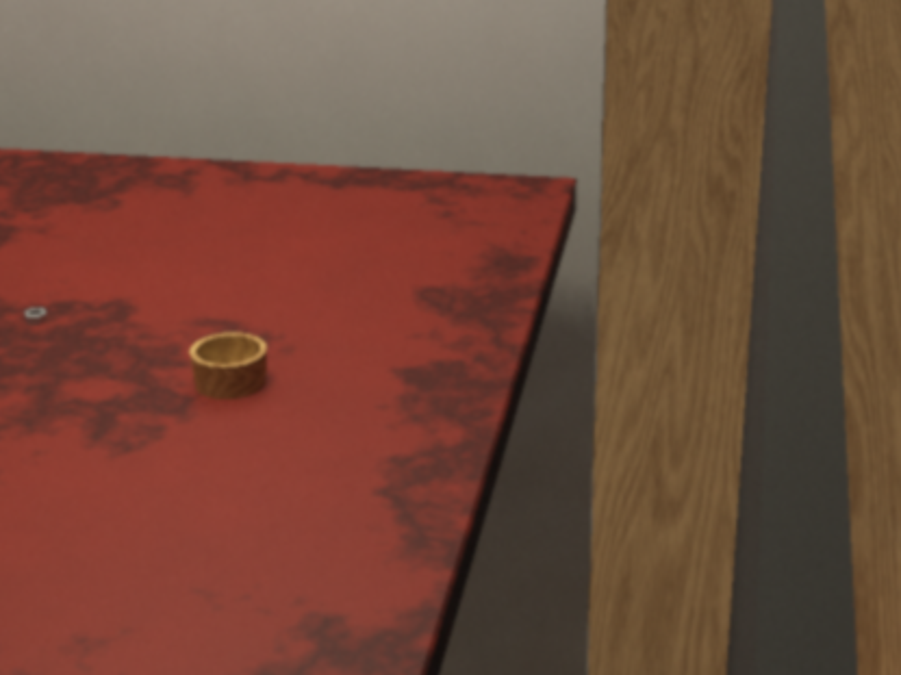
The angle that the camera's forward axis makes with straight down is 64 deg.
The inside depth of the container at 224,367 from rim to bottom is 0.8 inches.
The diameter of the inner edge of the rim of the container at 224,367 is 1.6 inches.
